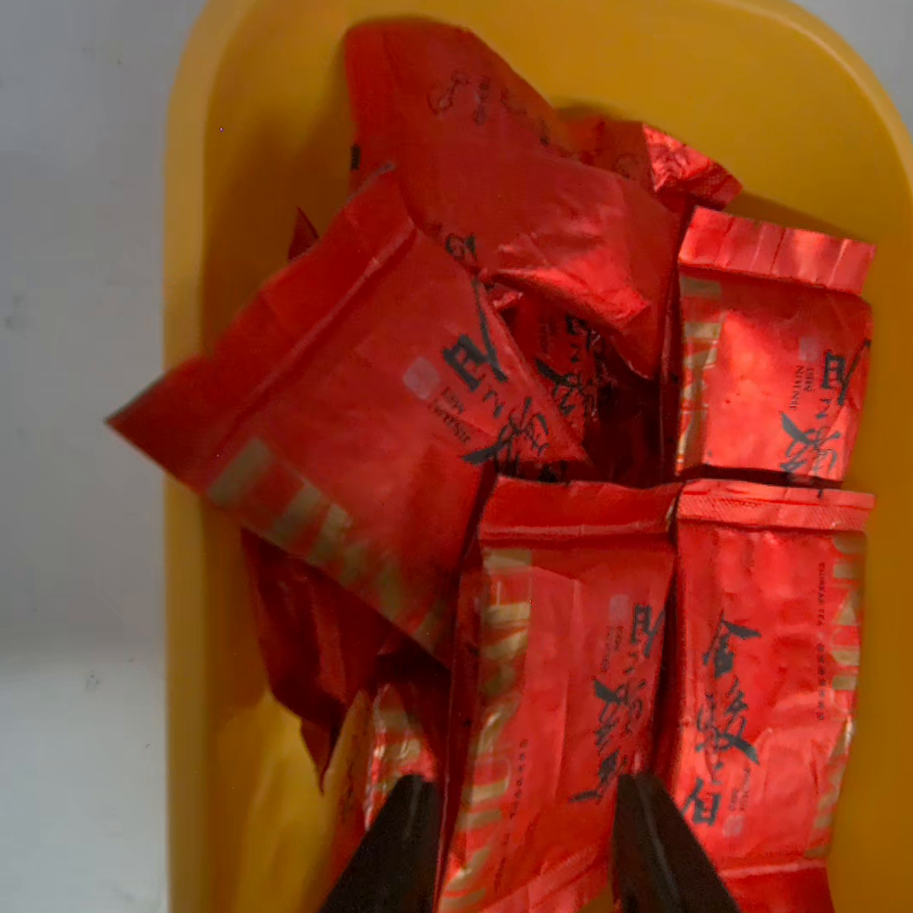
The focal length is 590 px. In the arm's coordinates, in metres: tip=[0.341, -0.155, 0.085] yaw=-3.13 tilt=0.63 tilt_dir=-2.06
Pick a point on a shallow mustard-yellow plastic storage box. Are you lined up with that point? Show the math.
Shallow mustard-yellow plastic storage box: at (647, 39)
Where the gripper would land if lowered straight down: (503, 755)
Error right in the picture ≈ 0.034 m
Error up in the picture ≈ 0.143 m
Picture right, in the arm's axes = (cos(yaw), sin(yaw)) = (cos(-3.13), sin(-3.13)) = (-1.000, -0.012)
Picture up, in the arm's axes = (-sin(yaw), cos(yaw)) = (0.012, -1.000)
Move = error right * picture right + error up * picture up = 0.034 * (-1.000, -0.012) + 0.143 * (0.012, -1.000) = (-0.032, -0.143) m
Goal = tip + move = (0.341, -0.155) + (-0.032, -0.143) = (0.309, -0.298) m
Distance to move = sqrt((-0.032)^2 + (-0.143)^2) = 0.147 m
Lined up (within 0.02 m)? 0.147 >= 0.02, so no
